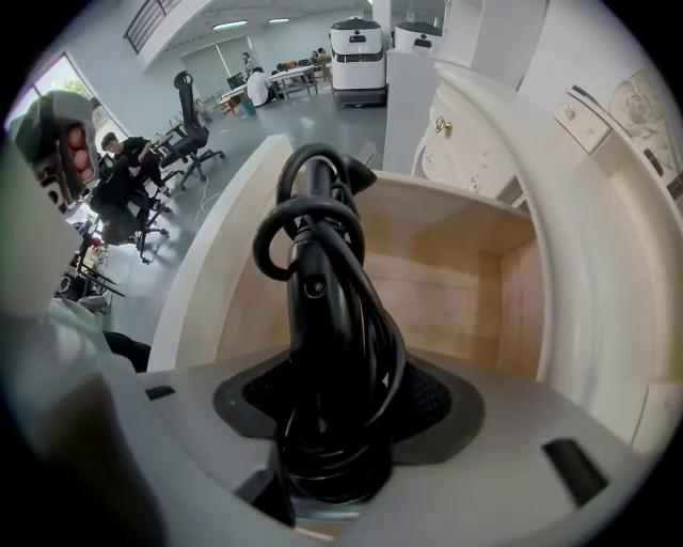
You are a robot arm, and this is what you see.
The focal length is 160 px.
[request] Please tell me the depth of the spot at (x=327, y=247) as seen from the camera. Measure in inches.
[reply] 3.0 inches
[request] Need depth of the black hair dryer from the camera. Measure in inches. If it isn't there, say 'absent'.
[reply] 3.0 inches
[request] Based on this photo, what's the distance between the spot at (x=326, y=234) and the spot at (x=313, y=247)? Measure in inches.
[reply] 0.4 inches
